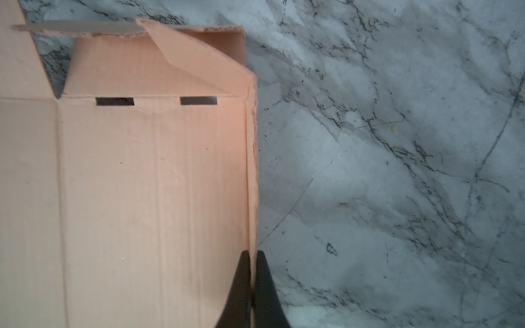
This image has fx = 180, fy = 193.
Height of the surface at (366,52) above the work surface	0.0 inches
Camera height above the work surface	4.8 inches
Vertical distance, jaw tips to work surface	0.9 inches
